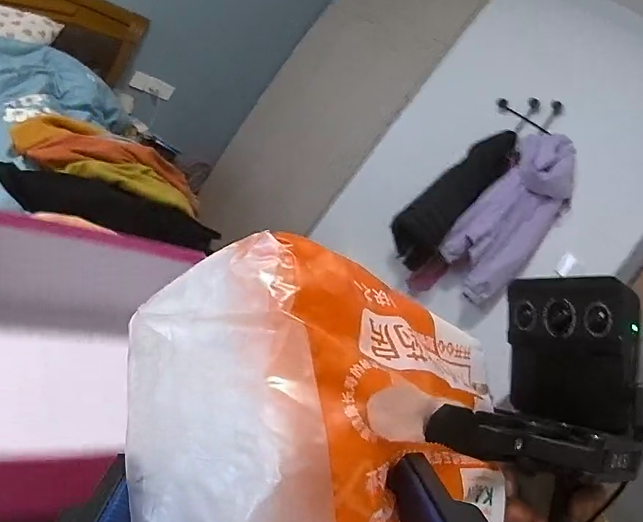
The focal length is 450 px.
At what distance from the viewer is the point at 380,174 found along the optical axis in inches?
78.18

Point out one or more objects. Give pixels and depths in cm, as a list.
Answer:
- orange-and-white tissue pack (262,437): 8.4 cm
- open pink box (6,488): 17.8 cm

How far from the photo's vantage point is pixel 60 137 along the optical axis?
2.991 ft

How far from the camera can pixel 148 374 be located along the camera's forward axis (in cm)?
10.0

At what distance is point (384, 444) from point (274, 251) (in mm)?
55

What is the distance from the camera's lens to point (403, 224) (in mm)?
1682

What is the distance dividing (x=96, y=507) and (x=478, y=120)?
76.87 inches

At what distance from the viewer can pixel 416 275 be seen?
1779 mm

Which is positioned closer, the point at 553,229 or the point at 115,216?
the point at 115,216

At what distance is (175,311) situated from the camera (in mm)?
105

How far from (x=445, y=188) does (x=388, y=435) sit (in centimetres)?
164.1

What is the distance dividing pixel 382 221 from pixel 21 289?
167.8 cm

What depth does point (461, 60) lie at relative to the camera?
1.851 meters

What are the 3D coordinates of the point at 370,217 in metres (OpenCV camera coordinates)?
(0.215, -0.193, 1.972)

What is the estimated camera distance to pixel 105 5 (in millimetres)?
1650

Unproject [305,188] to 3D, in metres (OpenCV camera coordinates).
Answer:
(-0.074, -0.356, 2.209)

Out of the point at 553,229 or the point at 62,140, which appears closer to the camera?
the point at 62,140

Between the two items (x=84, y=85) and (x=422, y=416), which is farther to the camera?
(x=84, y=85)
